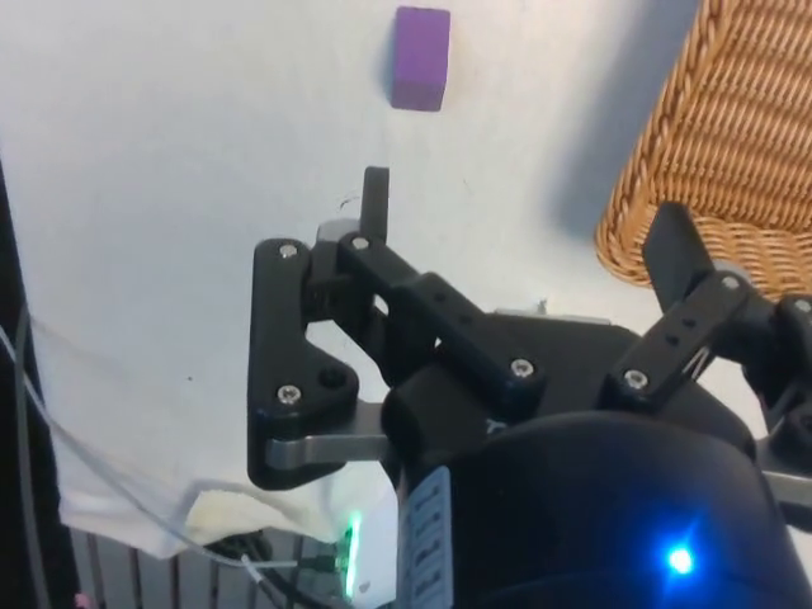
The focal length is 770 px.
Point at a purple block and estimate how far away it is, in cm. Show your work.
Pixel: (421, 28)
Endpoints: (394, 57), (446, 60)
Span in the image = sqrt((446 - 394)^2 + (60 - 57)^2) = 52 px
Real span ≈ 2.8 cm
Distance = focal length * real span / span in the image = 770 * 2.8 / 52 = 41.5 cm
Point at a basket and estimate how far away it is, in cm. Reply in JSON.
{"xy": [723, 149], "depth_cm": 45.2}
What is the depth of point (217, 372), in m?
0.608
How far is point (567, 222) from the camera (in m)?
0.507
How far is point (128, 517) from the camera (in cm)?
73.0
